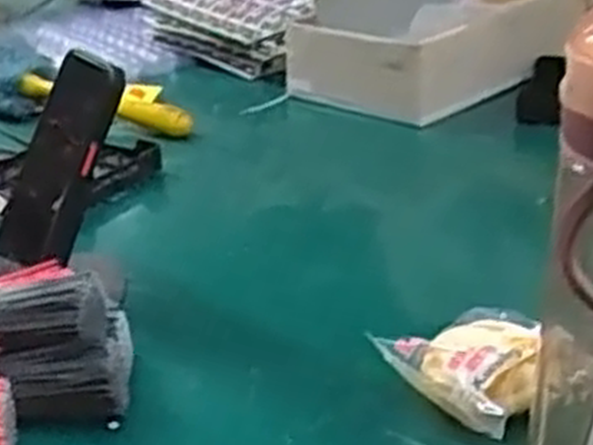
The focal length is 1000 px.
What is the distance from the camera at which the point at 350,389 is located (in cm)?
50.1

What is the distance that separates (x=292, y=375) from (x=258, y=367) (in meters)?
0.020

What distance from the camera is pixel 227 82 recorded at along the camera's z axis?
1.017 metres

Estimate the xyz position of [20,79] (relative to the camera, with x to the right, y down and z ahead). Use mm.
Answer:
(-255, -133, 928)

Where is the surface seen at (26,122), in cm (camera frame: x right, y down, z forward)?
(-24.5, -9.1, 90.8)

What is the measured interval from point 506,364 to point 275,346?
0.132 metres

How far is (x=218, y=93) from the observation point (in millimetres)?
1029

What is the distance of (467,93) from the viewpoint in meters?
0.861

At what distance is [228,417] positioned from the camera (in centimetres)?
48.6

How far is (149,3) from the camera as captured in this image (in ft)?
3.833

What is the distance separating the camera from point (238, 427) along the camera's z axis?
0.477 m

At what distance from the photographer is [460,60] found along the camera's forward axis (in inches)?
33.04

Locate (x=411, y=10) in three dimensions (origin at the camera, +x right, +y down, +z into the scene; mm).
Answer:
(87, -162, 809)

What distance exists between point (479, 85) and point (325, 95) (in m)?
0.129

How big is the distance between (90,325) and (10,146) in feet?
1.442

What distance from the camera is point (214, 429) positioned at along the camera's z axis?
1.566ft

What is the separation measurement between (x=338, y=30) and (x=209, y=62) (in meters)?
0.186
